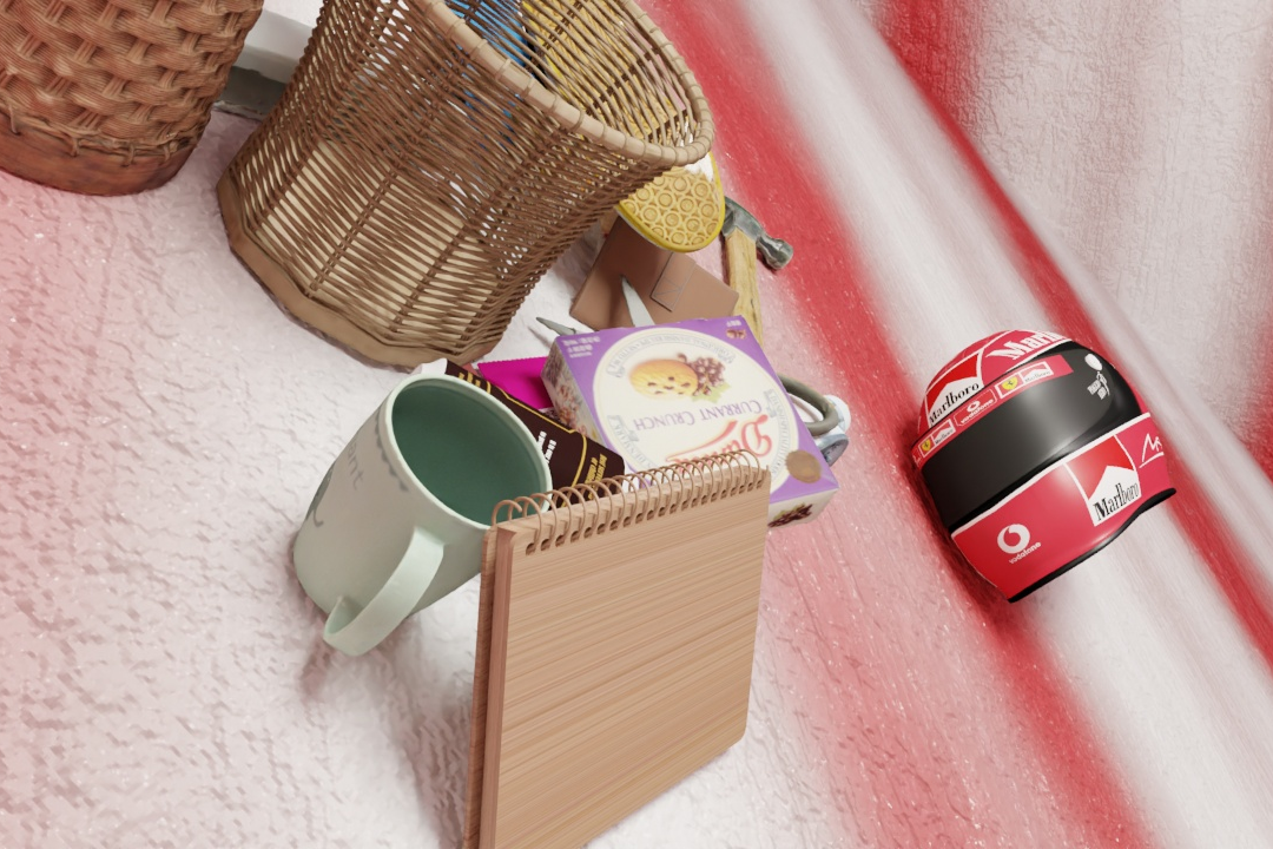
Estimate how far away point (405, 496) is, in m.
0.433
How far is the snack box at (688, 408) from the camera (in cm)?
68.0
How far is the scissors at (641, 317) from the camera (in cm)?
73.3
